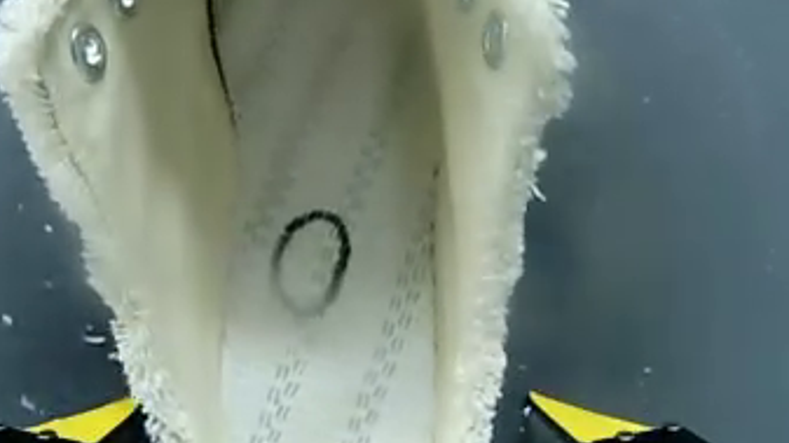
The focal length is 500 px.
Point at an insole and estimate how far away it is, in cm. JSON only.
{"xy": [326, 369], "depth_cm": 13.7}
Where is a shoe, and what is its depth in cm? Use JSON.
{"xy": [326, 80], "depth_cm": 16.3}
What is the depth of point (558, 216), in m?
0.164
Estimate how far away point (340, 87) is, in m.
0.163
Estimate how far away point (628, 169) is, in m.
0.170
